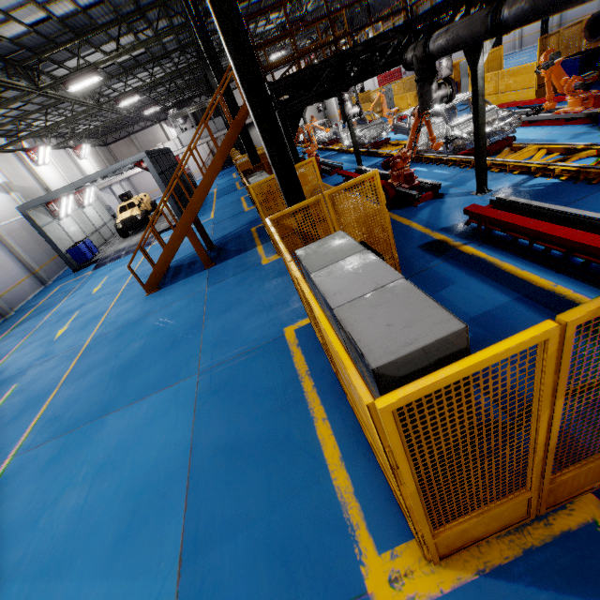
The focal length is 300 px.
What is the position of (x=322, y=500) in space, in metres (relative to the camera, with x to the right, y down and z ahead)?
(0.24, 2.21, 3.32)

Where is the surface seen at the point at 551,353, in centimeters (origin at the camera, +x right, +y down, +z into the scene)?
(129, 28, 154)

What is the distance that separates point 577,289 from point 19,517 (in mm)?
9129

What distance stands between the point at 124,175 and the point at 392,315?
37.4 m

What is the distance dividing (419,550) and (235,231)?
42.1ft

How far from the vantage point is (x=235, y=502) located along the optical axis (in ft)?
12.0

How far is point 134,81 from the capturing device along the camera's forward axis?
22500 mm

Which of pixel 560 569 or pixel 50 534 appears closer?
pixel 560 569

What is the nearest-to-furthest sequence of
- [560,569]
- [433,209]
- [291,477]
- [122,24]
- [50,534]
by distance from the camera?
[560,569] < [291,477] < [50,534] < [433,209] < [122,24]

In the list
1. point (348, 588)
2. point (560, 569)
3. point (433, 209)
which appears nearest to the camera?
point (560, 569)

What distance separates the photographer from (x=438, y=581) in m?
2.50

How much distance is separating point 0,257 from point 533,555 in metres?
24.3

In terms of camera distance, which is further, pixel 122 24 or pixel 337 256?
pixel 122 24

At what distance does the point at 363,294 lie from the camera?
2309 mm

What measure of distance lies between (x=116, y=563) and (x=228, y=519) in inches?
57.0

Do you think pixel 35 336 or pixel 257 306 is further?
pixel 35 336

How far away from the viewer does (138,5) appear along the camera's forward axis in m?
12.7

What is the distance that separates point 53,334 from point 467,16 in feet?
50.0

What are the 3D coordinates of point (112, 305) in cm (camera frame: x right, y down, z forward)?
(-716, 20, 1143)

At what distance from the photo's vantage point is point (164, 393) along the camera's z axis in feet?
19.3

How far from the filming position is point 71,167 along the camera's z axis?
94.2 ft

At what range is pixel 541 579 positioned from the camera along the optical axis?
91.0 inches

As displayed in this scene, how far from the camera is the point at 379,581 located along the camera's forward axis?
263 centimetres
